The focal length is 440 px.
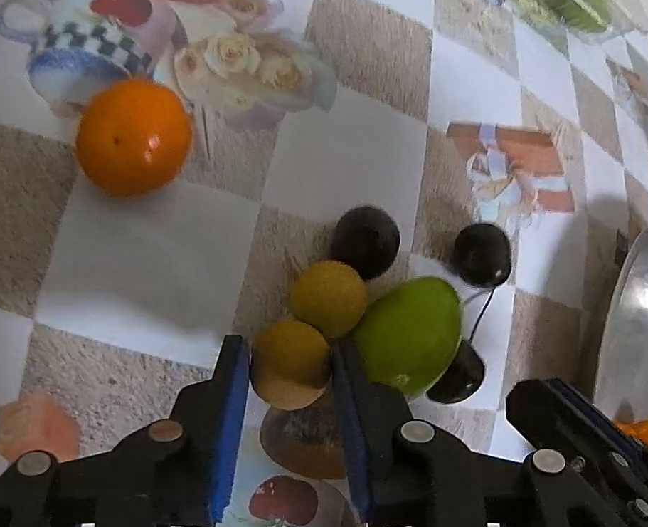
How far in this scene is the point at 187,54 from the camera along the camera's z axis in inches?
5.91

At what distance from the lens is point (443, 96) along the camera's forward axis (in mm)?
202

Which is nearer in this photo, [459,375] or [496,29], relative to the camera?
[459,375]

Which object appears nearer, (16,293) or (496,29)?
(16,293)

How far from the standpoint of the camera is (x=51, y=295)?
123 mm

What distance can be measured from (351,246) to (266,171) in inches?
1.67

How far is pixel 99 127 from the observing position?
0.361 ft

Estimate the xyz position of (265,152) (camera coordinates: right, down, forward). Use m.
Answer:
(-0.022, -0.042, 0.160)

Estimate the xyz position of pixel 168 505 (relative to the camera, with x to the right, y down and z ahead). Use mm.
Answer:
(-27, 45, 68)

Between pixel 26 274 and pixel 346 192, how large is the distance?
0.123 m

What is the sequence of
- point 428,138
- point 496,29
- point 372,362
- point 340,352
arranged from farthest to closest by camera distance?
point 496,29 → point 428,138 → point 372,362 → point 340,352

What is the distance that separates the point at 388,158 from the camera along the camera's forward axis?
0.182 m

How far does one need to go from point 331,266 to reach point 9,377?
115mm

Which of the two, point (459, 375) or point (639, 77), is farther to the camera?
point (639, 77)

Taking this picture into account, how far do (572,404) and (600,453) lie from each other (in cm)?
2.3

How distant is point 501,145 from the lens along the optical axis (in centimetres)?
21.4

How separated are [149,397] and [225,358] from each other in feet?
0.144

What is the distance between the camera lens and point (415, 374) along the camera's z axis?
0.141 metres

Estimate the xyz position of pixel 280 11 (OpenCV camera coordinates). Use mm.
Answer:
(-17, -111, 170)

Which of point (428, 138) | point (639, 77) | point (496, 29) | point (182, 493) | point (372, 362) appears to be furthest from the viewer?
point (639, 77)

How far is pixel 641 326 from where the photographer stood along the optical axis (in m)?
0.266

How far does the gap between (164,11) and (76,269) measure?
0.109 m

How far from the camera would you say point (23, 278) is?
11.9 centimetres
